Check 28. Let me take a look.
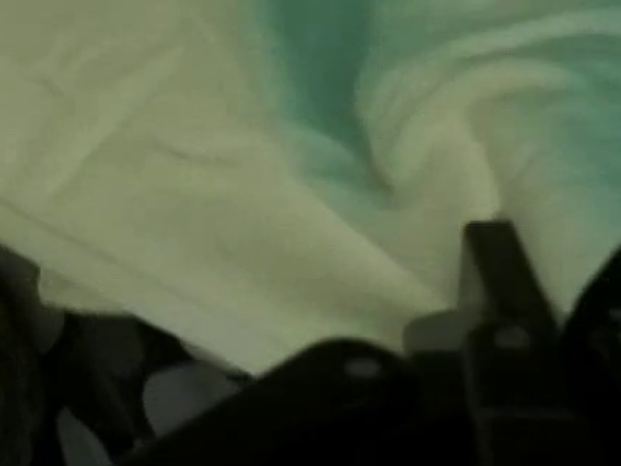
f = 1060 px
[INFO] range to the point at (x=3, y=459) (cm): 39
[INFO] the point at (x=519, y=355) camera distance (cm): 13
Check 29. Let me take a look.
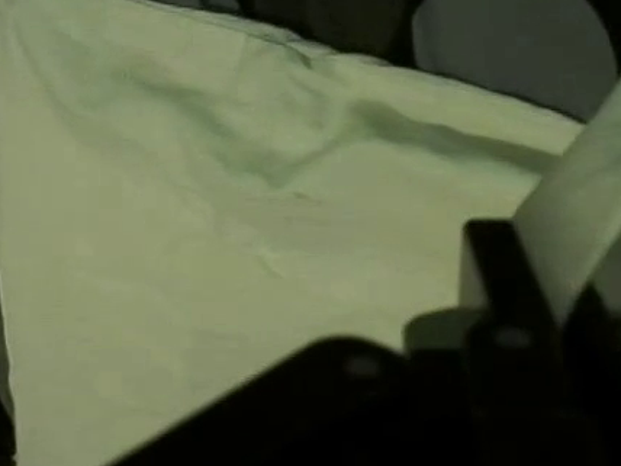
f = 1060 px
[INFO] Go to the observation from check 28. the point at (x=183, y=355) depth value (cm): 39
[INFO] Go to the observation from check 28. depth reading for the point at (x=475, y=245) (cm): 16
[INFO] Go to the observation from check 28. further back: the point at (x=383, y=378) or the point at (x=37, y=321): point at (x=37, y=321)
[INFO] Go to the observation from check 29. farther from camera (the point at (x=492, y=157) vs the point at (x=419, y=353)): point at (x=492, y=157)
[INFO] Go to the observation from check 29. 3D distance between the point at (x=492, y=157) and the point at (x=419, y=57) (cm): 5
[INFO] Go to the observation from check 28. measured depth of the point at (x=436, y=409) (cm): 12
